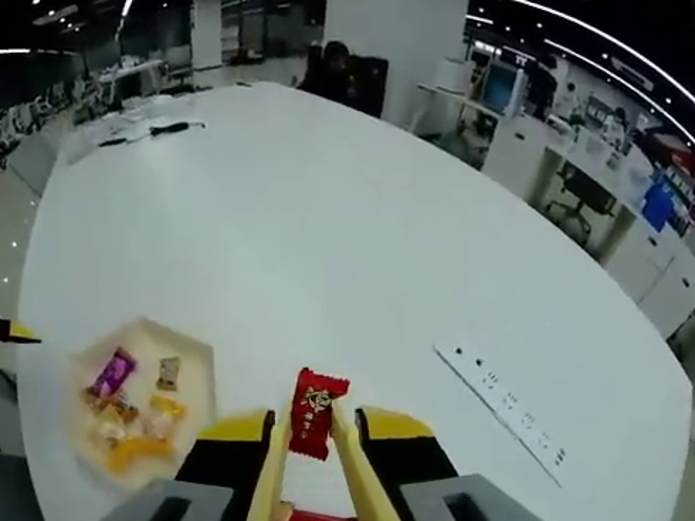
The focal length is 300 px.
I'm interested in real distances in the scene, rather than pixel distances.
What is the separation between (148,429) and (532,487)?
1.512 ft

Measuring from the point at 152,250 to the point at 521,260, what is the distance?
710 mm

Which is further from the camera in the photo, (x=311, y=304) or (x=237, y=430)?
(x=311, y=304)

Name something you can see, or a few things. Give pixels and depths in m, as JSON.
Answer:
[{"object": "red wrapped candy", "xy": [317, 412], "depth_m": 0.114}, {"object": "broad white table", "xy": [338, 236], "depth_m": 0.523}]

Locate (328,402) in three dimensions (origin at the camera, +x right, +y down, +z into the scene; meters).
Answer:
(-0.007, 0.061, 0.119)

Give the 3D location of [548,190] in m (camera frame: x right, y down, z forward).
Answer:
(2.062, -0.731, 2.513)

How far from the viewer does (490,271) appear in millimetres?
515

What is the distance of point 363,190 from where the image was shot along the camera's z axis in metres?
0.65

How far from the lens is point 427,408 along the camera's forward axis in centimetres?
32.0

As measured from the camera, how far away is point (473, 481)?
2.08 inches

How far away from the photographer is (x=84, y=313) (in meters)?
0.32

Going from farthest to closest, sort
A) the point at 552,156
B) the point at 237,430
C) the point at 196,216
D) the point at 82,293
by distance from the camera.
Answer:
1. the point at 552,156
2. the point at 196,216
3. the point at 82,293
4. the point at 237,430

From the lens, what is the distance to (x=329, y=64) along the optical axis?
2.03 meters

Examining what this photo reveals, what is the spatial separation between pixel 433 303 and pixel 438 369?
0.11 m

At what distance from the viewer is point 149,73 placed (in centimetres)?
341.7

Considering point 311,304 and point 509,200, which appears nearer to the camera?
point 311,304

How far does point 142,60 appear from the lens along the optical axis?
11.689 ft

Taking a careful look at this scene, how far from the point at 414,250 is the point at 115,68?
6061mm
